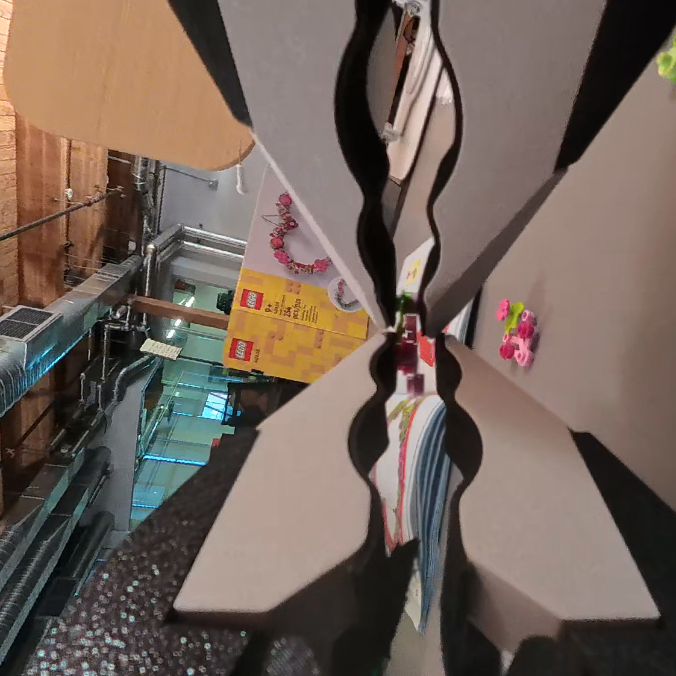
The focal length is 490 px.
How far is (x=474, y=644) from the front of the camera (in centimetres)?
18.1

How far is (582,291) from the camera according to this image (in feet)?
0.573

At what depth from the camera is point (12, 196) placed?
212.33 inches

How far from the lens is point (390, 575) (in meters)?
0.249

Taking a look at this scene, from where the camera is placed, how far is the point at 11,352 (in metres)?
4.200

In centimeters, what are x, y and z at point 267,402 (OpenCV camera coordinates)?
(-58.8, 61.1, 449.8)

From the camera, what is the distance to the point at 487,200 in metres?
0.098

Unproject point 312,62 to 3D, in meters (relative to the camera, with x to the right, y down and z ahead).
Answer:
(-0.003, -0.048, 0.093)

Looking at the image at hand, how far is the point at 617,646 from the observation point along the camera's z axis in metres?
0.052

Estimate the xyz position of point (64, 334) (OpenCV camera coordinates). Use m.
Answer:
(-2.474, 0.014, 5.000)

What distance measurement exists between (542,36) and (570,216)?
134 millimetres

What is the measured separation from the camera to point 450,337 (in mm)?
126

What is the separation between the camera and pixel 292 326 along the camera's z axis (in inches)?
20.39
